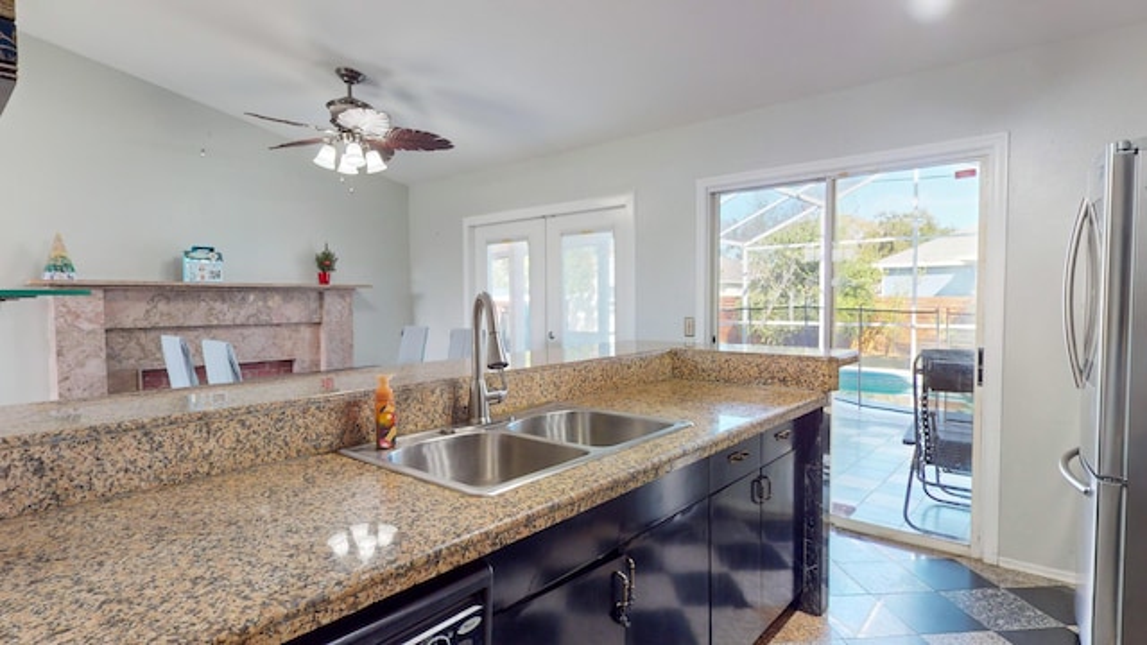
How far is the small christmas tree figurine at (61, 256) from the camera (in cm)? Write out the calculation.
Edge pixels: (59, 233), (59, 280)
Actual span ~ 30.2 cm
Apparent span = 280 - 233 = 47 px
Focal length ~ 580 px
Distance from the camera = focal length * actual span / apparent span = 580 * 30.2 / 47 = 372.7 cm
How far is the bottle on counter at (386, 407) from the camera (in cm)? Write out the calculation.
Edge pixels: (385, 374), (385, 450)
Actual span ~ 17.6 cm
Apparent span = 450 - 374 = 76 px
Distance from the camera = focal length * actual span / apparent span = 580 * 17.6 / 76 = 134.3 cm
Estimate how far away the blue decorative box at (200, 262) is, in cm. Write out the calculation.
Edge pixels: (181, 264), (223, 264)
Actual span ~ 31.2 cm
Apparent span = 223 - 181 = 42 px
Distance from the camera = focal length * actual span / apparent span = 580 * 31.2 / 42 = 430.9 cm
